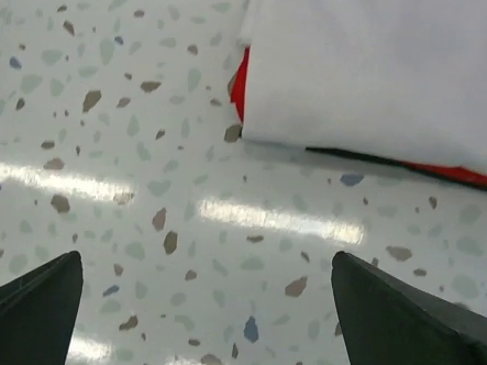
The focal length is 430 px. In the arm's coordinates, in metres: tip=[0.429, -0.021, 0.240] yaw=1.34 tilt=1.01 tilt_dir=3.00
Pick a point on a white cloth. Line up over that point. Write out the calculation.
White cloth: pixel (397, 50)
Spot straight below the gripper: (247, 265)
Offset right in the image ≈ 0.111 m
Offset up in the image ≈ 0.148 m
Image right, in the arm's axes = (cos(yaw), sin(yaw)) = (cos(1.34), sin(1.34)) = (0.229, 0.973)
Image up, in the arm's axes = (-sin(yaw), cos(yaw)) = (-0.973, 0.229)
Move = offset right × image right + offset up × image up = 0.111 × (0.229, 0.973) + 0.148 × (-0.973, 0.229) = (-0.119, 0.142) m
New position = tip + move = (0.429, -0.021) + (-0.119, 0.142) = (0.310, 0.121) m
Length of the move = √((-0.119)² + 0.142²) = 0.185 m
Lined up before moving (within 0.02 m)? 0.185 ≥ 0.02, so no
